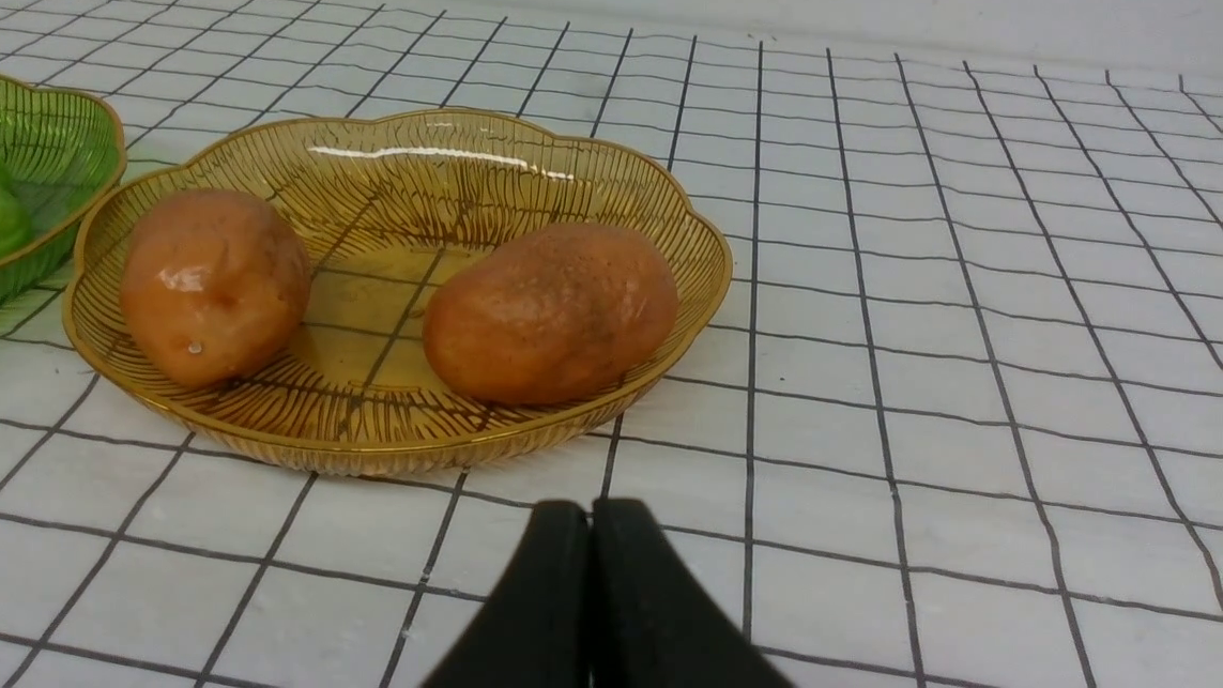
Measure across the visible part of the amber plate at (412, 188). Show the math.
Real size ≈ 24.4 cm
Edges: (63, 315), (731, 270)
Size in pixels = √((731 - 63)² + (315 - 270)²) = 670 px
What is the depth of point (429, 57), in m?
0.671
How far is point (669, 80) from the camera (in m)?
0.654
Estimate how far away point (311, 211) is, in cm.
46.6
